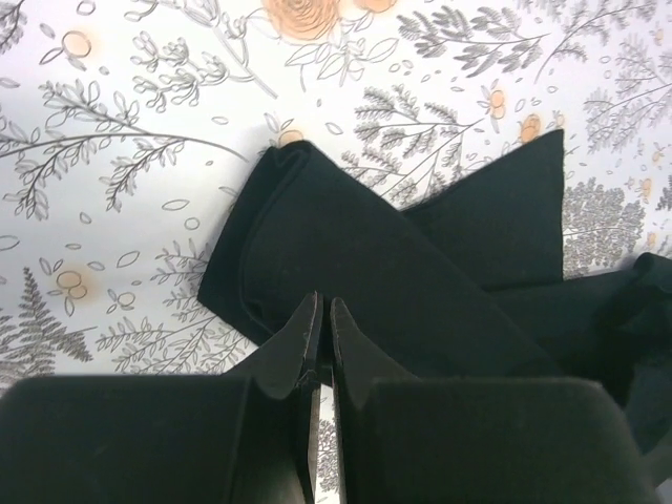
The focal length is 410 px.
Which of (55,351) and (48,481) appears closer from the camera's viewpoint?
(48,481)

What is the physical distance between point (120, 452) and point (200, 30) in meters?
0.18

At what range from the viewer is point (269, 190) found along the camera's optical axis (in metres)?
0.20

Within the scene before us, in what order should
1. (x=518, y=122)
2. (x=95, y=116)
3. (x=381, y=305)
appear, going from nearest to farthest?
(x=95, y=116), (x=381, y=305), (x=518, y=122)

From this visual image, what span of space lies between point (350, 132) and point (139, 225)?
11.2cm

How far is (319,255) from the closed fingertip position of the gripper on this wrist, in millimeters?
69

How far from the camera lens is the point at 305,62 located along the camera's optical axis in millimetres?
194

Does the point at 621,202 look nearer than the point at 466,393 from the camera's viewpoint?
No

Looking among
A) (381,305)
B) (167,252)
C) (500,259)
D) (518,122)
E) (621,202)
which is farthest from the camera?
(621,202)

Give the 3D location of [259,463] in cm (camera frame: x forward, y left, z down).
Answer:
(4.1, 0.7, 2.1)

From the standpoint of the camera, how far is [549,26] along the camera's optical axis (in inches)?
10.06

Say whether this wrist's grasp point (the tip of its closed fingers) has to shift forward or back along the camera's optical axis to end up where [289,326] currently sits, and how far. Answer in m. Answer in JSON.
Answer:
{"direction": "back", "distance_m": 0.039}

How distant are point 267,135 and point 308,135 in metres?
0.02

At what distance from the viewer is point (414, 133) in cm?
23.2

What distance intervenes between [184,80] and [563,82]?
245 millimetres

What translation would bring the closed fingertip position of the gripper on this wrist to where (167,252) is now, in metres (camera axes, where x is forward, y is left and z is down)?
(0.039, 0.072, -0.020)

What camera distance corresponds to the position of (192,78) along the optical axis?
0.572ft

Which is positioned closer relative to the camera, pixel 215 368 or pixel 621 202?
pixel 215 368

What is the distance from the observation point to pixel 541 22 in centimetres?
25.2

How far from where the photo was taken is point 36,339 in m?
0.17

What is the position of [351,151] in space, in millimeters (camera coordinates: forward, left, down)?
(217, -12, -55)

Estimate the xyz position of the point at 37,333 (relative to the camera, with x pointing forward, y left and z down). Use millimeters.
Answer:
(174, 124, 33)

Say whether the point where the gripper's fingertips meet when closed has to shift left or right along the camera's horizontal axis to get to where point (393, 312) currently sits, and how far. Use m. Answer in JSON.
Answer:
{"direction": "right", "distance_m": 0.041}

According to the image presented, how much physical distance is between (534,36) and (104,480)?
0.31 m

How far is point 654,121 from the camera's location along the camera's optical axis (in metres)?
0.33

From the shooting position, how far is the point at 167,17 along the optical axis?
0.16 meters

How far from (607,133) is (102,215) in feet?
1.13
